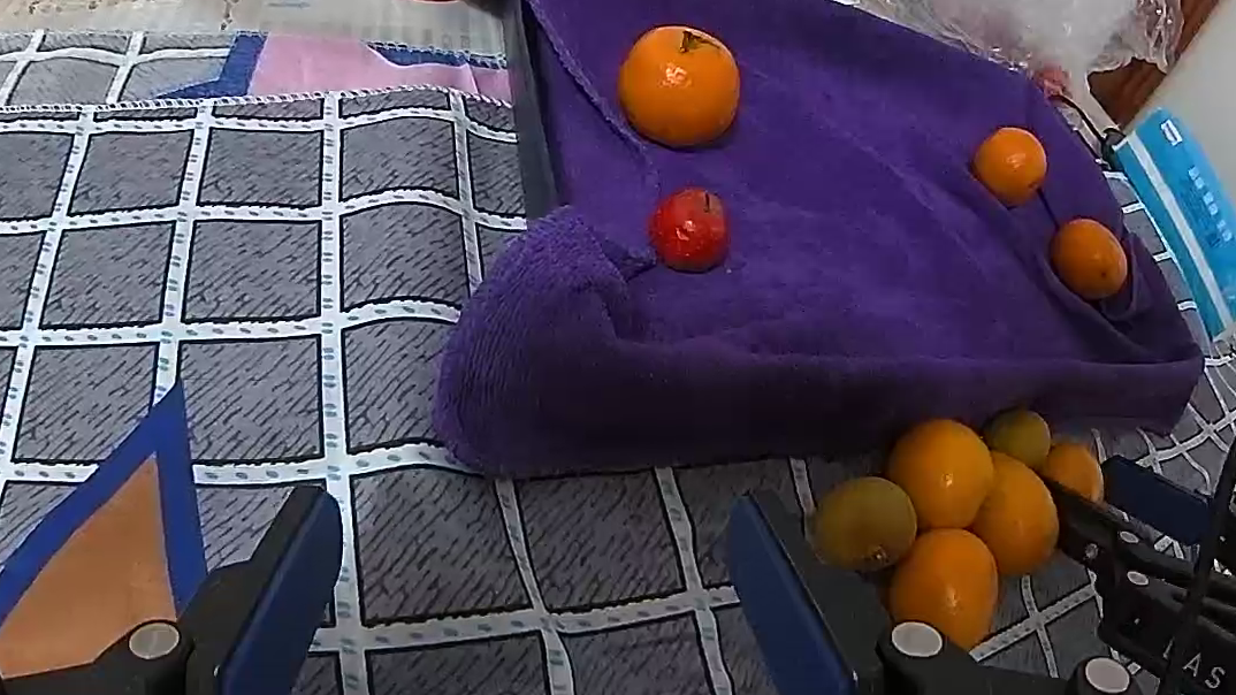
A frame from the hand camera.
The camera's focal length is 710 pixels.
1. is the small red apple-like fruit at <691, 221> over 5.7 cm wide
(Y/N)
N
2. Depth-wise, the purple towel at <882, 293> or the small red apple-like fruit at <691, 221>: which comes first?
The small red apple-like fruit
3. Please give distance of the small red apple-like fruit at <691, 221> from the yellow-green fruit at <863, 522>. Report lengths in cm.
9.6 cm
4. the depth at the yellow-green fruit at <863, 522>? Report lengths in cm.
16.1 cm
